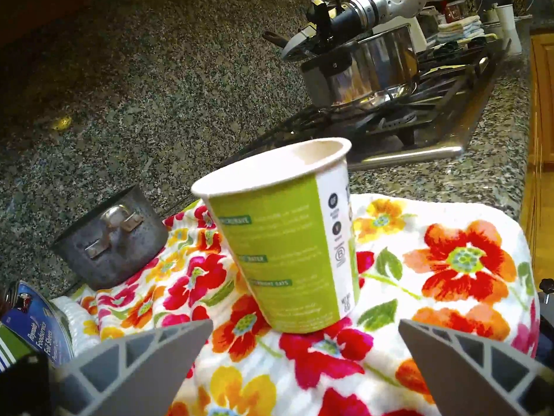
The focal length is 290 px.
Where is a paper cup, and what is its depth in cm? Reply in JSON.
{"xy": [280, 209], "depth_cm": 12.3}
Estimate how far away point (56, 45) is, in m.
0.408
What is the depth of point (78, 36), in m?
0.435
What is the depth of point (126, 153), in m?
0.543
